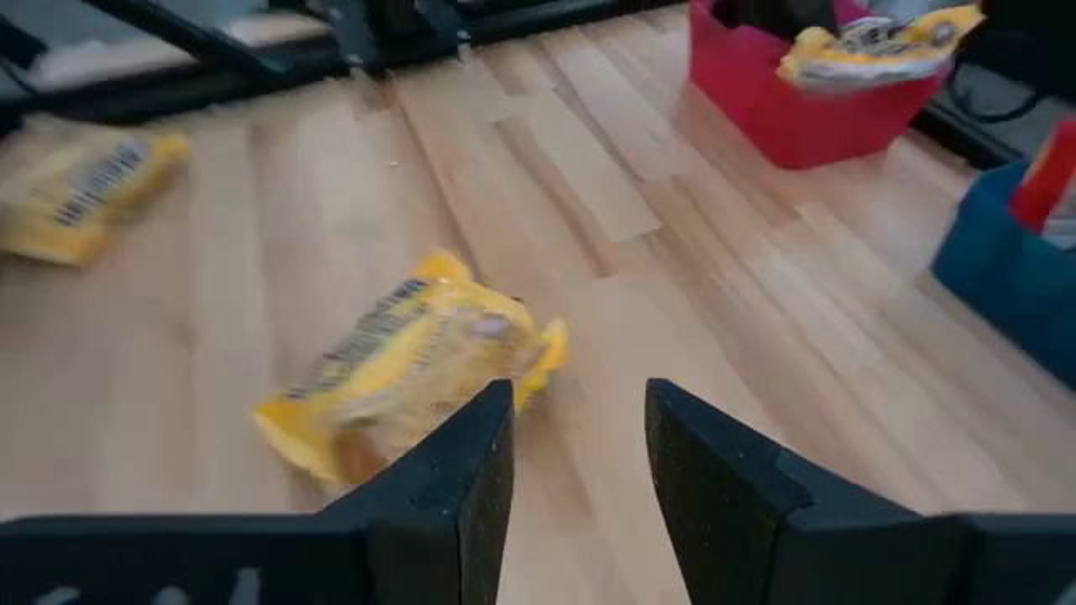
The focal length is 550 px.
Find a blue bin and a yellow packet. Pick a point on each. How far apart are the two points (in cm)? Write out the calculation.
Blue bin: at (1002, 269), depth ≈ 30.8 cm
Yellow packet: at (446, 336), depth ≈ 28.0 cm
Gap in the image plane ≈ 31.6 cm
Depth gap = 30.8 − 28.0 = 2.8 cm
Straight-line distance = √(gap in the image plane² + depth gap²) = √(31.6² + 2.8²) = 31.7 cm
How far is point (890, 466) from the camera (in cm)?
27.6
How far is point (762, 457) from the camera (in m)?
0.07
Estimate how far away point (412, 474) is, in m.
0.07
